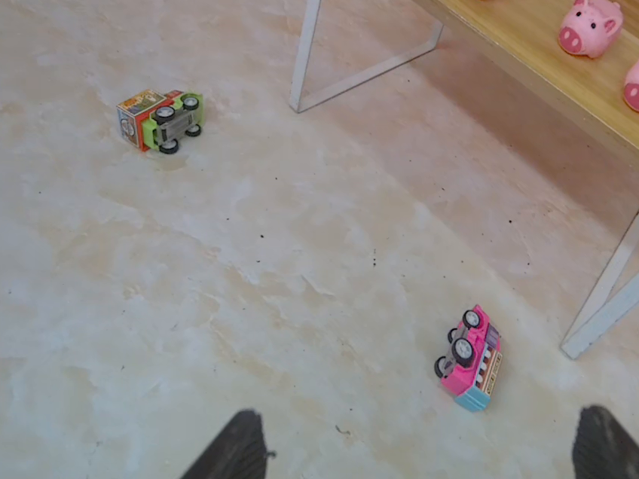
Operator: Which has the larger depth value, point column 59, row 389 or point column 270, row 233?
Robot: point column 270, row 233
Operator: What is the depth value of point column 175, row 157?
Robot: 39.6 centimetres
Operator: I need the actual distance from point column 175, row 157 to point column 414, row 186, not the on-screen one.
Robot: 18.6 centimetres
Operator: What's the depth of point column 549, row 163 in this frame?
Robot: 46.9 centimetres
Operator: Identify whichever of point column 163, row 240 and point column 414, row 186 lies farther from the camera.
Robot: point column 414, row 186
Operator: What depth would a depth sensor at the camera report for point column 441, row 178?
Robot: 43.2 centimetres
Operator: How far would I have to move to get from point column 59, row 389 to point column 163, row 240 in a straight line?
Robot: 9.4 centimetres
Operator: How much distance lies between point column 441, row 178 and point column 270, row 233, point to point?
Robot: 15.8 centimetres
